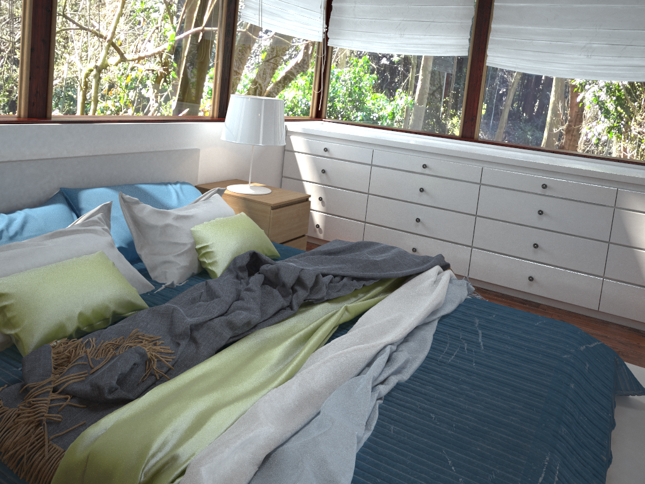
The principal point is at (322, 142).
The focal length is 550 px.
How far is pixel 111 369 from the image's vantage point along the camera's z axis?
148cm

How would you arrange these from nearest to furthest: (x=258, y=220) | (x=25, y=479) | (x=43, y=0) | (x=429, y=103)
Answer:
(x=25, y=479)
(x=43, y=0)
(x=258, y=220)
(x=429, y=103)

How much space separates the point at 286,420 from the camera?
4.62 ft

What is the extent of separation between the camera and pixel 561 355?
81.3 inches

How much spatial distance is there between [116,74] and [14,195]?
34.6 inches

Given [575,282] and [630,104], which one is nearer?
[575,282]

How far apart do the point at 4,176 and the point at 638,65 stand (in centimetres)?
375

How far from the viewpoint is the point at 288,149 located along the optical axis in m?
4.29

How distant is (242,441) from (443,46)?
3.57 m

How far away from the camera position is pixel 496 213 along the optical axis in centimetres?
353

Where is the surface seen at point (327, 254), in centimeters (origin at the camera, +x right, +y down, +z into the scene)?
(2, 52, 257)

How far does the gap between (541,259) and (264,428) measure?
2.58m

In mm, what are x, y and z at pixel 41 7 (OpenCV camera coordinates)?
(-1320, -630, 2579)

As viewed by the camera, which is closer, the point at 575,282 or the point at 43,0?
the point at 43,0

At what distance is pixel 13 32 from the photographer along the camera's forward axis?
7.82 ft

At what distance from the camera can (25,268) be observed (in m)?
1.89

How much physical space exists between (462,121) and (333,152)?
1064 millimetres

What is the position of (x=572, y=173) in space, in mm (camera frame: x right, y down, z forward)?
(1502, 188, 3296)

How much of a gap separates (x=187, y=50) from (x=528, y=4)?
7.98ft

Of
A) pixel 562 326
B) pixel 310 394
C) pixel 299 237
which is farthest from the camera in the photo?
pixel 299 237

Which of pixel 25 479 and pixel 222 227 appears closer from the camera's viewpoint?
pixel 25 479

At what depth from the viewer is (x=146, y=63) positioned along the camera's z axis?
3183 millimetres

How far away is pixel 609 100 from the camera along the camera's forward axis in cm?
382
